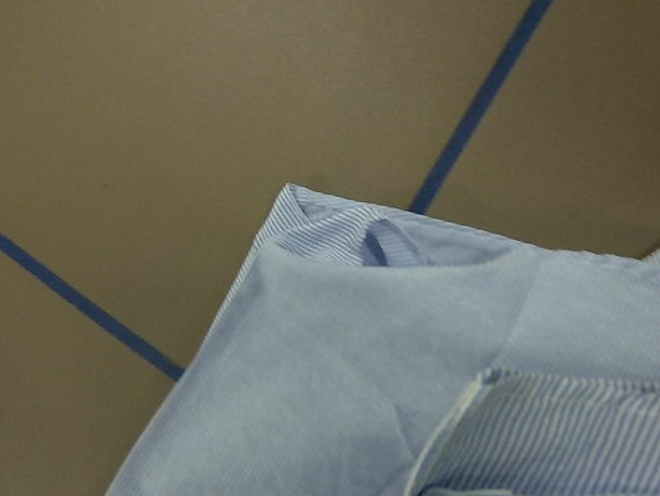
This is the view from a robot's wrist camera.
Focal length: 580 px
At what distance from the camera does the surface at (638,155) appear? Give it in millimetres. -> approximately 293 mm
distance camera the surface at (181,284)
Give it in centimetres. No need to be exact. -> approximately 36 cm
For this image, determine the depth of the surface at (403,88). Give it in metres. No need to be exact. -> approximately 0.33 m
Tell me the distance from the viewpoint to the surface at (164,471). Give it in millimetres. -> approximately 345 mm
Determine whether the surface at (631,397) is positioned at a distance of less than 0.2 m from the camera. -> nope
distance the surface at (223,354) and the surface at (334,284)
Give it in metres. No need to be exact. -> approximately 0.08 m
